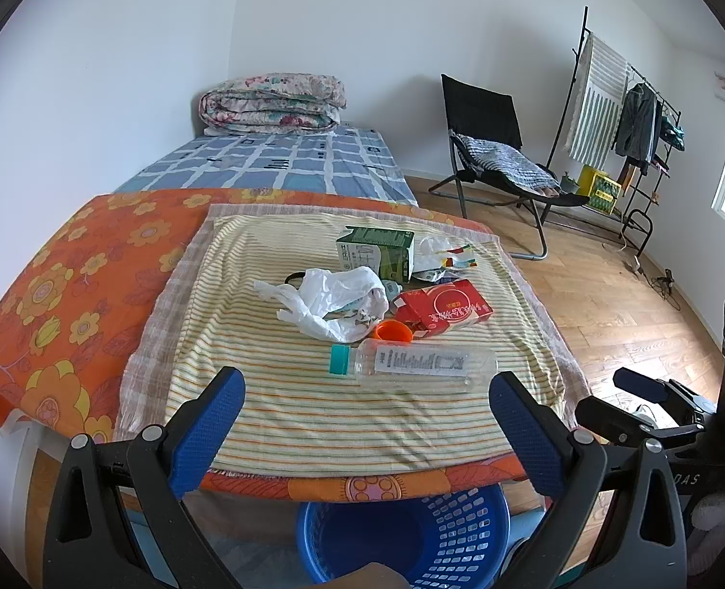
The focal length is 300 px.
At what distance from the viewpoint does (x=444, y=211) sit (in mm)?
1520

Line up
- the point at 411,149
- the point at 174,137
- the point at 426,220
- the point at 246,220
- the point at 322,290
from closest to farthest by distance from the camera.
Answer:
the point at 322,290 < the point at 246,220 < the point at 426,220 < the point at 174,137 < the point at 411,149

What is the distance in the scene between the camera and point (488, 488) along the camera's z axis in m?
0.297

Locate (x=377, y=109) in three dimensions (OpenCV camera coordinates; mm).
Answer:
(93, -1162, 1612)

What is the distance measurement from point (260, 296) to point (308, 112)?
47.87 inches

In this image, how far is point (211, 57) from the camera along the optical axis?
1.054m

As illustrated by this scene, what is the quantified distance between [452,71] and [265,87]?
1169 millimetres

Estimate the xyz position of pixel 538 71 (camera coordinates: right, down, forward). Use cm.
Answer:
(121.2, -152.8, 133.8)

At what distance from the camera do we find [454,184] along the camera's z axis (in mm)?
1901

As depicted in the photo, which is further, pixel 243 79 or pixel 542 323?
pixel 243 79

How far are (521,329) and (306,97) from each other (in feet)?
4.309

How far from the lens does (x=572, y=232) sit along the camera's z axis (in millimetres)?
1748

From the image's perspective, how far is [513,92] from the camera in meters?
1.473

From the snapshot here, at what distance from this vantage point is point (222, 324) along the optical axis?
0.340 meters

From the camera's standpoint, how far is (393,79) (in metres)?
1.483

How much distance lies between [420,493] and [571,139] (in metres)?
2.063

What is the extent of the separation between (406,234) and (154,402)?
0.383 m

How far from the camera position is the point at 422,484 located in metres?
0.249

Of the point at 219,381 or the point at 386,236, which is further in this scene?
the point at 386,236

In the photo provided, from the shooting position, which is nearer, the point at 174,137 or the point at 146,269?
the point at 146,269

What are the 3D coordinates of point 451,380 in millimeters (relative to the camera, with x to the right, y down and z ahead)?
(109, 105, 342)

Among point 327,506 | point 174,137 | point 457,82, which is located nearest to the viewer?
point 327,506

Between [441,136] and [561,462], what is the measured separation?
2048 mm
